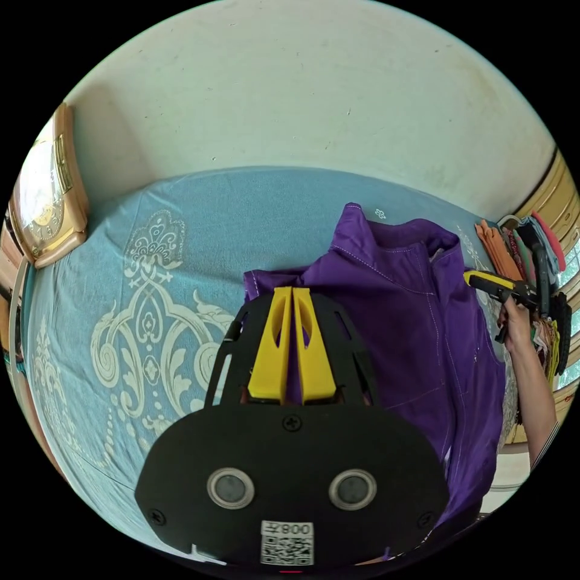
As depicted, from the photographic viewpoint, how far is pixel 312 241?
0.949 ft

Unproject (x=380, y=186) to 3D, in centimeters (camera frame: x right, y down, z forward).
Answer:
(27.3, -33.3, 41.6)

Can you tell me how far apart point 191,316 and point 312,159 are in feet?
1.557

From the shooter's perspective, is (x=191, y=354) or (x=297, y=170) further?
(x=297, y=170)

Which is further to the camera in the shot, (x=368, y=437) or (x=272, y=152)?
(x=272, y=152)

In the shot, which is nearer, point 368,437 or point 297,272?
point 368,437

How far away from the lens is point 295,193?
339 mm

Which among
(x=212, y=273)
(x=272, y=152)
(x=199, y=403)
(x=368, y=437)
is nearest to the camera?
(x=368, y=437)

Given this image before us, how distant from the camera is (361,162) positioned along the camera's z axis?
388mm

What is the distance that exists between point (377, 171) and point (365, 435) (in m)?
0.632

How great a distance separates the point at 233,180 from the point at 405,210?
466 millimetres

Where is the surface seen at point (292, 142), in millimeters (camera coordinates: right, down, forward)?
(2, -383, 326)

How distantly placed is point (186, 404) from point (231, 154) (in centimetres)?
52.7

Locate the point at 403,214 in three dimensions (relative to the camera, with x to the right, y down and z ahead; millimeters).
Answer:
(304, -219, 373)

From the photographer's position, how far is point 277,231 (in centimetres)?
28.9

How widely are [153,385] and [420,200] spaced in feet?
2.760

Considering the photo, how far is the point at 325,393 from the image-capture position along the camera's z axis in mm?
63

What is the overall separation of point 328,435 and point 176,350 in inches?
9.12

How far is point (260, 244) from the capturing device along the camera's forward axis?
27.6 centimetres

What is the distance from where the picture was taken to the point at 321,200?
13.38 inches

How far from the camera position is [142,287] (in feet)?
0.725

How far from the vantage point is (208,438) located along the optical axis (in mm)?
40

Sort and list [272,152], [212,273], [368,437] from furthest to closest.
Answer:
[272,152]
[212,273]
[368,437]
